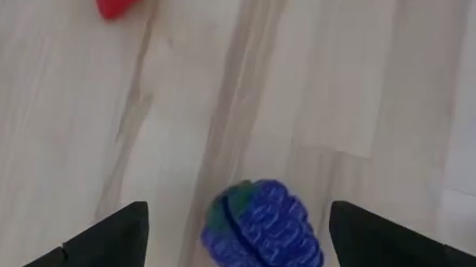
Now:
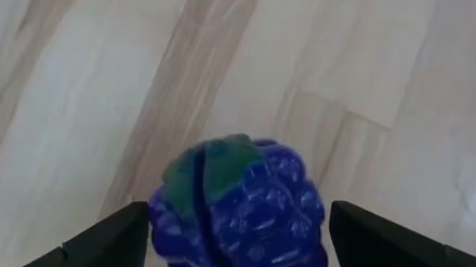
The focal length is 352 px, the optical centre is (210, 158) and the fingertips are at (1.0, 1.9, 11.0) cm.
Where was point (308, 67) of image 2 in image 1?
[303, 128]
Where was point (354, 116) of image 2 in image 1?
[341, 154]
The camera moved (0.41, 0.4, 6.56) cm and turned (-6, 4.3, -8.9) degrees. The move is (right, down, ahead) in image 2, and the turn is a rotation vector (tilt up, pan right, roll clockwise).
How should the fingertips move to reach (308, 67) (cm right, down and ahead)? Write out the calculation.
In image 1: (303, 128)
Lens distortion: small
Without the rotation = (303, 128) rotated by (6, -4.3, 8.9) degrees = (283, 104)
Parallax in y = 104 - 67 = 37 px
Pixels from centre = 104 - 158 = -54 px
Depth = (focal length * move down - pixels from centre * move ahead) / parallax = (352 * 0.4 - (-54) * 6.56) / 37 = (140.8 - (-354.24)) / 37 = 495.04 / 37 = 13.4 cm
Right of the camera = (x - centre x) * depth / focal length = (308 - 210) * 13.4 / 352 = 3.7 cm
Down from the camera = (y - centre y) * depth / focal length = (67 - 158) * 13.4 / 352 = -3.5 cm
From the fingertips = (right, down, depth) - fingertips = (3.7, -3.5, 13.4) - (1.0, 1.9, 11.0) = (2.7, -5.4, 2.4) cm
Is that point where the fingertips would close? no
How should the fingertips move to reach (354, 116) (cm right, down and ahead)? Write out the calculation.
In image 1: (341, 154)
Lens distortion: small
Without the rotation = (341, 154) rotated by (6, -4.3, 8.9) degrees = (314, 136)
Parallax in x = 314 - 354 = -40 px
Pixels from centre = 314 - 210 = 104 px
Depth = (focal length * move right - pixels from centre * move ahead) / parallax = (352 * 0.41 - 104 * 6.56) / (-40) = (144.32 - 682.24) / (-40) = -537.92 / (-40) = 13.4 cm
Right of the camera = (x - centre x) * depth / focal length = (354 - 210) * 13.4 / 352 = 5.5 cm
Down from the camera = (y - centre y) * depth / focal length = (116 - 158) * 13.4 / 352 = -1.6 cm
From the fingertips = (right, down, depth) - fingertips = (5.5, -1.6, 13.4) - (1.0, 1.9, 11.0) = (4.5, -3.5, 2.4) cm
Is that point where the fingertips would close? no
